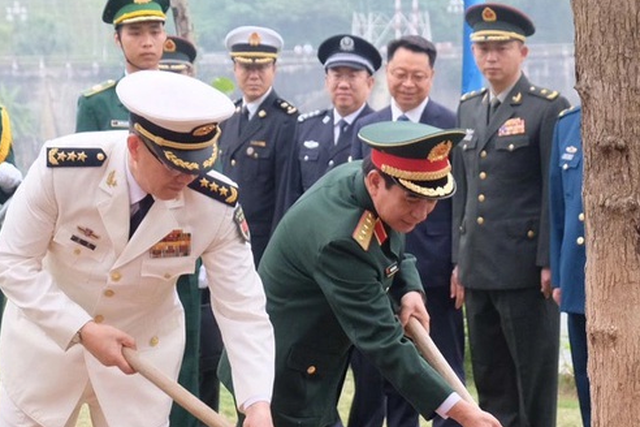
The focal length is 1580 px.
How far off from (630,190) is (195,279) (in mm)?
4686

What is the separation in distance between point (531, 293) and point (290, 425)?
270 centimetres

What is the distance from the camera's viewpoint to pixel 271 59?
8.95 m

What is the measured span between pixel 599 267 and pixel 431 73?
4889 millimetres

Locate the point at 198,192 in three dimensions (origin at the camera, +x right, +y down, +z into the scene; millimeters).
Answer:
(-364, -64, 4792)

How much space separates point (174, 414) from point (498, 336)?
62.8 inches

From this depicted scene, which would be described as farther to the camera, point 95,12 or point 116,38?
point 95,12

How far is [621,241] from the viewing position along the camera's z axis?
10.1ft

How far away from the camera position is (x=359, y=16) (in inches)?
2092

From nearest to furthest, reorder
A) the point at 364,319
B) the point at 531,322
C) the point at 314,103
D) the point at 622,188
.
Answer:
the point at 622,188 < the point at 364,319 < the point at 531,322 < the point at 314,103

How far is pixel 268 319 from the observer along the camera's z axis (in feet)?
15.7

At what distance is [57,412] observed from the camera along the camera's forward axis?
189 inches

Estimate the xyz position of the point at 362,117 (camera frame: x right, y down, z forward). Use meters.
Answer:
(0.23, -0.51, 8.53)

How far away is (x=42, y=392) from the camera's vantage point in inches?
189

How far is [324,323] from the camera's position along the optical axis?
5.01m

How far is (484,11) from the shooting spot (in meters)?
7.71

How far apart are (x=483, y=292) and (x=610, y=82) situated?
180 inches

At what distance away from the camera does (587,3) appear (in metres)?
3.11

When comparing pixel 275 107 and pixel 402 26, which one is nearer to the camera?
pixel 275 107

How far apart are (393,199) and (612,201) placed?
1659 millimetres

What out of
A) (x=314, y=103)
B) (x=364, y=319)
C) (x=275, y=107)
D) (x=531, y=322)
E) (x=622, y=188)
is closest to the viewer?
(x=622, y=188)

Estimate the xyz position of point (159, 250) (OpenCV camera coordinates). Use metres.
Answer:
(-0.48, 0.11, 4.79)

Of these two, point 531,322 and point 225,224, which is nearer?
point 225,224
